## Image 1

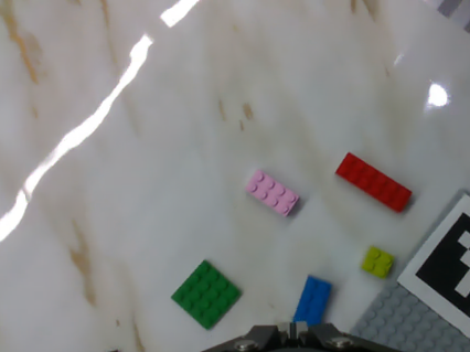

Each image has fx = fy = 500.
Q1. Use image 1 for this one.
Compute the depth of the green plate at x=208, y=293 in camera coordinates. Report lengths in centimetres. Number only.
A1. 31.8

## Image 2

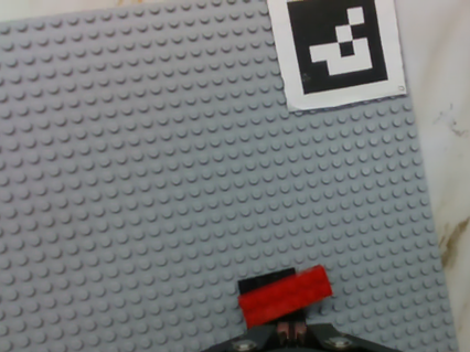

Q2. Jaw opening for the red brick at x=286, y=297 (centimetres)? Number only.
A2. 1.8

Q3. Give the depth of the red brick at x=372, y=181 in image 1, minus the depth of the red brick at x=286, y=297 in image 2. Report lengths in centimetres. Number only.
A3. 5.2

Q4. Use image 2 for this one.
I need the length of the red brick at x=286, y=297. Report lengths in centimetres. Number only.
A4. 4.8

